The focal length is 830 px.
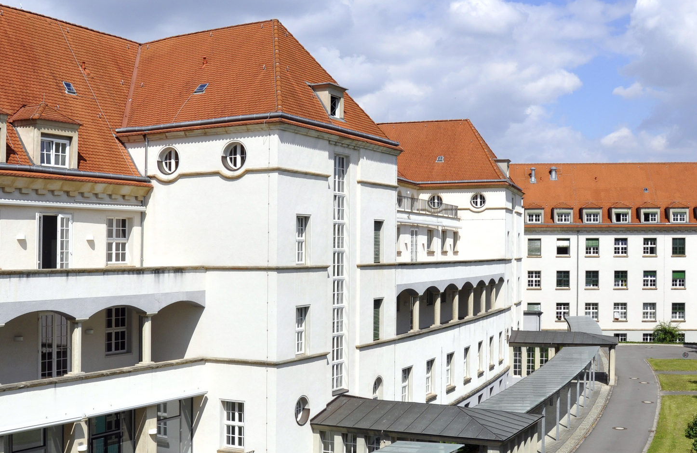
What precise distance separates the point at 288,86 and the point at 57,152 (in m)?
8.44

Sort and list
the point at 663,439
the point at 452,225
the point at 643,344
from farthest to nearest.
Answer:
the point at 643,344 > the point at 452,225 > the point at 663,439

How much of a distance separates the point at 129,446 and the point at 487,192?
33512 mm

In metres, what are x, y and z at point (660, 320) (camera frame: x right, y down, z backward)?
(29.51, 8.95, -78.57)

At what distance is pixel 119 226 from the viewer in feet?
99.6

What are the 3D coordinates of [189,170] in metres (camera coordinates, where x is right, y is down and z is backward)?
(-5.83, -2.04, -30.24)

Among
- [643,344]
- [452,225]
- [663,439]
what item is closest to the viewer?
[663,439]

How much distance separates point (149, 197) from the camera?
3106 cm

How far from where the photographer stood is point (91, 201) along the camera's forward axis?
2902 centimetres

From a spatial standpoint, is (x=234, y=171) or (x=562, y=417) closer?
(x=234, y=171)

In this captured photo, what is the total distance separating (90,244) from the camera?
28.8 m

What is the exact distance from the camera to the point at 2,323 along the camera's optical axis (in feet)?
73.1

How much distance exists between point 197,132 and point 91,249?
5.63 meters

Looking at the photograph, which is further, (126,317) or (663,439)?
(663,439)

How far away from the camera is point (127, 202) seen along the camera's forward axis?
3031 centimetres

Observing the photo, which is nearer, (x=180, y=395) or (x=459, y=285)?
(x=180, y=395)

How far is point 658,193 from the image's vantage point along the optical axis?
3182 inches

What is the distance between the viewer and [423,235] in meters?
49.3

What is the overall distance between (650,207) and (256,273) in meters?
60.1

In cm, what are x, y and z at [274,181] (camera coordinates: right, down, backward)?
(-258, -154, -2858)

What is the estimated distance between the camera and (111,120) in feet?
106

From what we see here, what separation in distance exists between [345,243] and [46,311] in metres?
12.8

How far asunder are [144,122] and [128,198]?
3.61 m
